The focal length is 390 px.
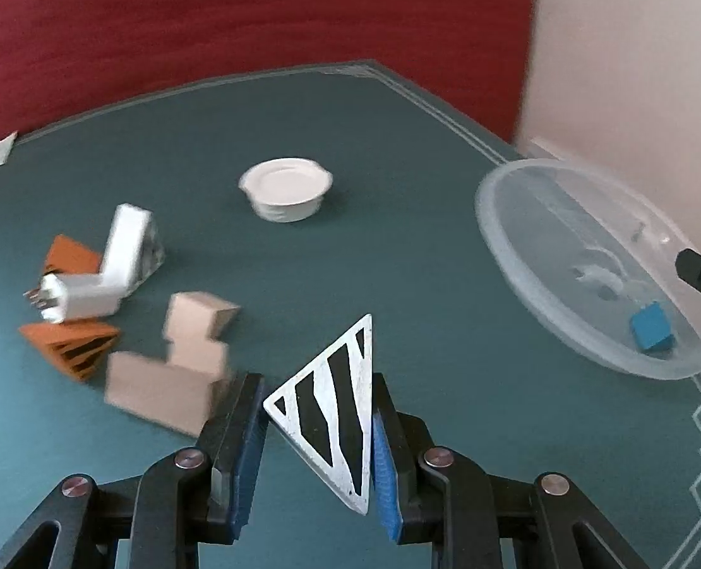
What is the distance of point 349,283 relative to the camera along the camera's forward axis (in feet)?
0.826

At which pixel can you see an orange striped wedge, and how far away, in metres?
[71,343], 0.169 metres

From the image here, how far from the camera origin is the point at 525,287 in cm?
20.4

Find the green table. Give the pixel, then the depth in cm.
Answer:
(379, 143), 38.9 cm

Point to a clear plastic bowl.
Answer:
[632,369]

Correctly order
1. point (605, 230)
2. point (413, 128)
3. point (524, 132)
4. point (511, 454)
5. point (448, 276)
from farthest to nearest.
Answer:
1. point (524, 132)
2. point (413, 128)
3. point (605, 230)
4. point (448, 276)
5. point (511, 454)

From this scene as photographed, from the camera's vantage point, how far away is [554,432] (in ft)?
0.597

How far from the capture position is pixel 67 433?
0.531 ft

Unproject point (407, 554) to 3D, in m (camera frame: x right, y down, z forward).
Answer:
(0.028, 0.118, 0.141)

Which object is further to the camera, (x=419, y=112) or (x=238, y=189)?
(x=419, y=112)

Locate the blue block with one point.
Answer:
(652,326)

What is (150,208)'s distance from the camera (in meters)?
0.306

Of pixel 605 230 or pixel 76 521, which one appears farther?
pixel 605 230

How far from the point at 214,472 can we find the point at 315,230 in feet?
0.760

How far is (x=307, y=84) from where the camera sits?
1.725 feet

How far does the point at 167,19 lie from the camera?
18.75 inches

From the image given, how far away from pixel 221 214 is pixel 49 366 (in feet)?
0.584

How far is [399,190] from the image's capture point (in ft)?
1.076

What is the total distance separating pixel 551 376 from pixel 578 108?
0.819 metres

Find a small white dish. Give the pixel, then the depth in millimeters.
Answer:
(284,185), 291 millimeters

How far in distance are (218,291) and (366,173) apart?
17.8 cm

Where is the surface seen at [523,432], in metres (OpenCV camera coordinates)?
(0.093, 0.078, 0.183)

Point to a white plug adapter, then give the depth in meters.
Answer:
(81, 293), 0.189 meters
